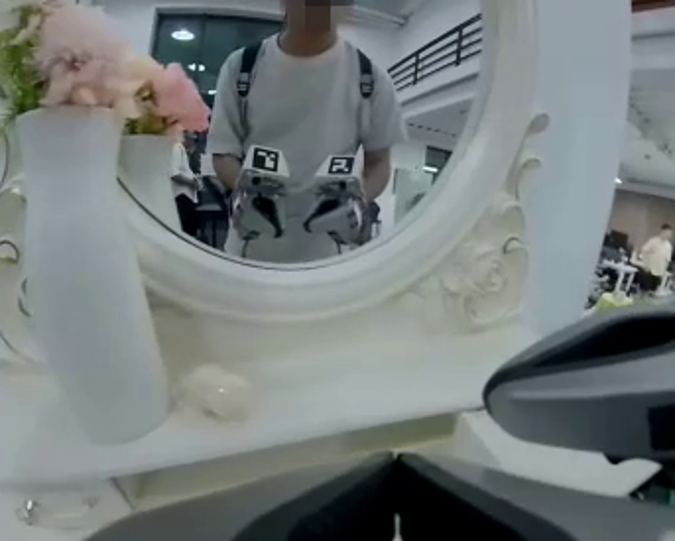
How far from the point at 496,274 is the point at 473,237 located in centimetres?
6.4

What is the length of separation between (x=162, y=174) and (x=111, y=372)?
22.5 centimetres

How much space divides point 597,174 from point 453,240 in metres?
0.398

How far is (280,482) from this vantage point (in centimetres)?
7.4

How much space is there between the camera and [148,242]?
0.246 metres

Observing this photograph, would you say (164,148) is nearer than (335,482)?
No

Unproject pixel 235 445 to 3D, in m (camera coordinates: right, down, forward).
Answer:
(-0.087, 0.139, 0.214)

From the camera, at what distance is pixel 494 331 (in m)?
0.407

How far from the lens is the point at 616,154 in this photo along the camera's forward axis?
0.443 meters

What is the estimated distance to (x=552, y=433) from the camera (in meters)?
0.073

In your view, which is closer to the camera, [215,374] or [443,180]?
[215,374]

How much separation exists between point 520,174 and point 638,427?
370mm

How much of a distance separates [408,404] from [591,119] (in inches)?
22.49

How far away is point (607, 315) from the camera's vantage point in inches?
4.17

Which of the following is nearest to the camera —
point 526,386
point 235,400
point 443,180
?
point 526,386

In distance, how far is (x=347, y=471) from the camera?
0.283ft

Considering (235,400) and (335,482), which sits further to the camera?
(235,400)

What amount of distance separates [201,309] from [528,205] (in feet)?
1.473

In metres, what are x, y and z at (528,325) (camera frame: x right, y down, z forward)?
(0.351, 0.097, 0.471)

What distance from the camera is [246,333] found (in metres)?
0.305

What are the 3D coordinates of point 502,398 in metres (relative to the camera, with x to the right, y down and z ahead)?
(0.060, 0.047, 0.092)

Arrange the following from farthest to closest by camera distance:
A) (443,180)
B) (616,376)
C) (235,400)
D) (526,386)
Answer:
(443,180), (235,400), (526,386), (616,376)

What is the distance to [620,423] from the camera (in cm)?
5.6
